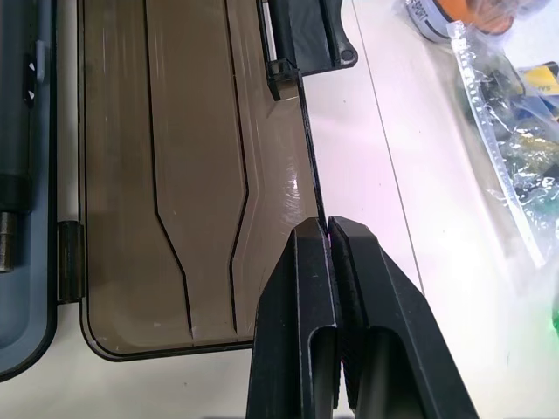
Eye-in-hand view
Calculate the distance from the point at (359, 311) to the point at (181, 253). Answer in meters. Reply in plain English. Somewhere around 0.080 m.
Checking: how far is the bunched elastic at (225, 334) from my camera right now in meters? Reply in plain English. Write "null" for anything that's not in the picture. null
What distance separates the lid at (174, 174) from the camera in meters? Reply in plain English. Write "null" for anything that's not in the picture. It's 0.131 m away.
